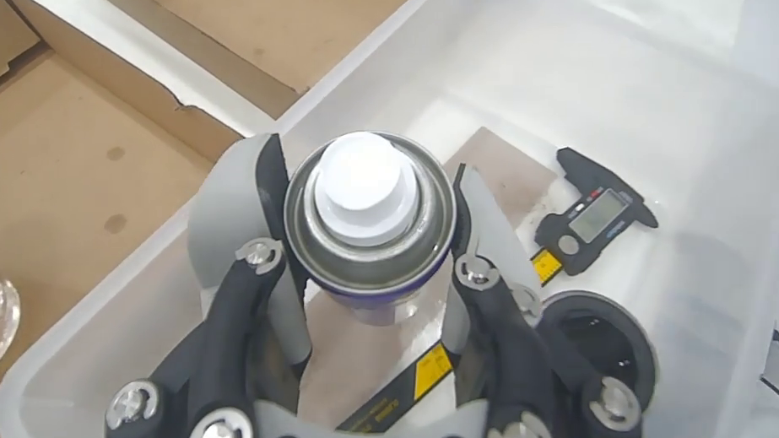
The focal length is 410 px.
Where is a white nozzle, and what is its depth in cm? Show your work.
Position in the image: (365, 181)
Edge pixels: (366, 132), (366, 246)
Size in pixels = 246 - 132 = 114 px
Physical size ≈ 2.8 cm
Distance = focal length × physical size / size in pixels = 410 × 2.8 / 114 = 10.1 cm
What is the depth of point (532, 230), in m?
0.247
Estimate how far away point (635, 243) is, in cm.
24.1
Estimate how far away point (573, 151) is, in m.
0.261
